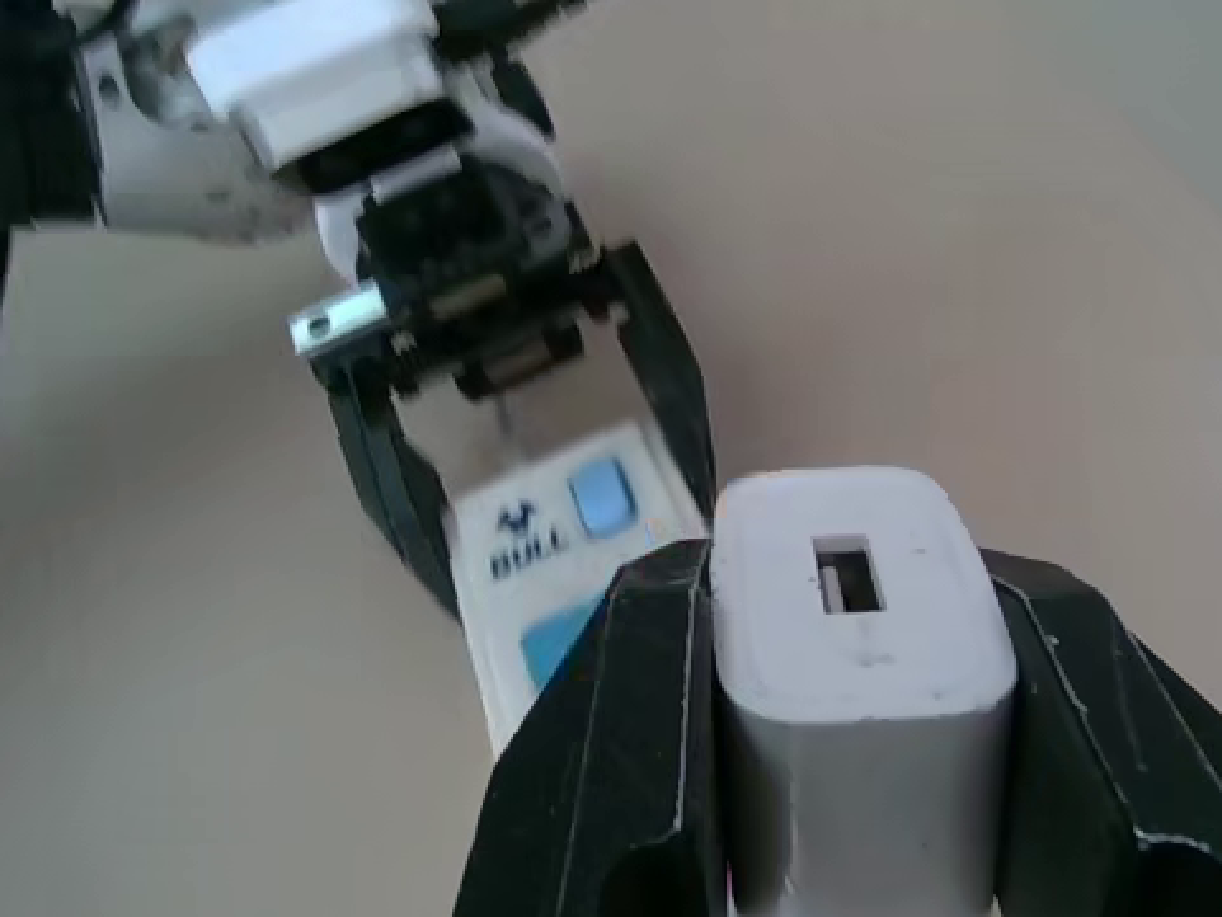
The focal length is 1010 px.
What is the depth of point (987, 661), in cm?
7.2
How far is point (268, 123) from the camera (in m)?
0.18
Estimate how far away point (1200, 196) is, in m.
0.34
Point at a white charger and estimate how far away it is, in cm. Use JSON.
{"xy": [865, 661], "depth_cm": 7.2}
